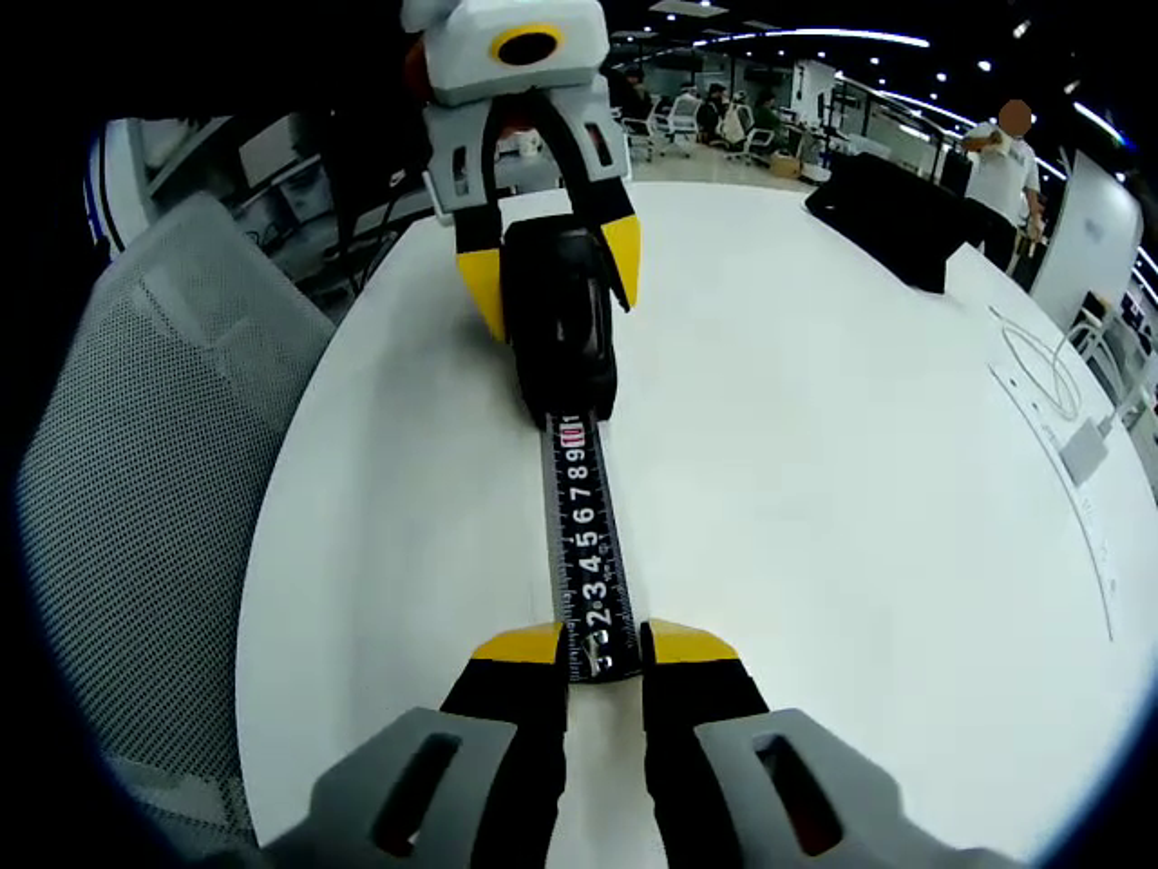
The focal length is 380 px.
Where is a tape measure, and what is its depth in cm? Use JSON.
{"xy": [592, 598], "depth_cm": 12.5}
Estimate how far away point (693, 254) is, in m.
0.30
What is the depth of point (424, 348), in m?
0.24
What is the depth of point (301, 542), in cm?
15.2
